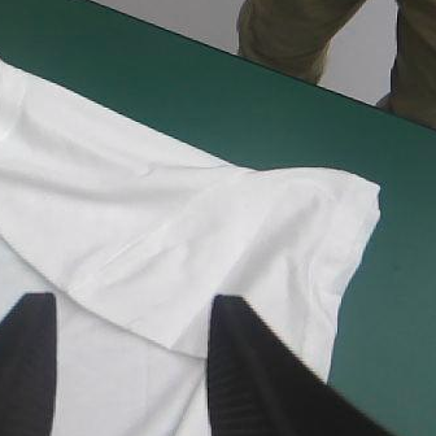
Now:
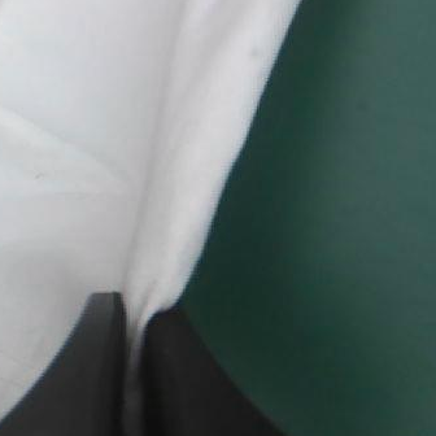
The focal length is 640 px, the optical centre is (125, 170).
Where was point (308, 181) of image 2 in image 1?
out of view
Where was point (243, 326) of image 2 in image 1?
out of view
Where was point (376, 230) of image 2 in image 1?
out of view
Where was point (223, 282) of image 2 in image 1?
out of view
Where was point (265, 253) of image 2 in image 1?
out of view
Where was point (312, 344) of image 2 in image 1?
out of view
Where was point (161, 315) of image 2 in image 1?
on the gripper
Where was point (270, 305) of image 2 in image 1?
out of view
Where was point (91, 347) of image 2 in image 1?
on the gripper
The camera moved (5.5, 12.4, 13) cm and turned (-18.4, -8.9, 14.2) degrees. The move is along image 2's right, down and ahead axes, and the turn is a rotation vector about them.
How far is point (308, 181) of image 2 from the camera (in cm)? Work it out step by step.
Match in image 1: out of view, so can't triangulate
Depth by eye ≈ 29.3 cm
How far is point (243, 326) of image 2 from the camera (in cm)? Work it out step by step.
Match in image 1: out of view, so can't triangulate
Depth by eye ≈ 29.1 cm
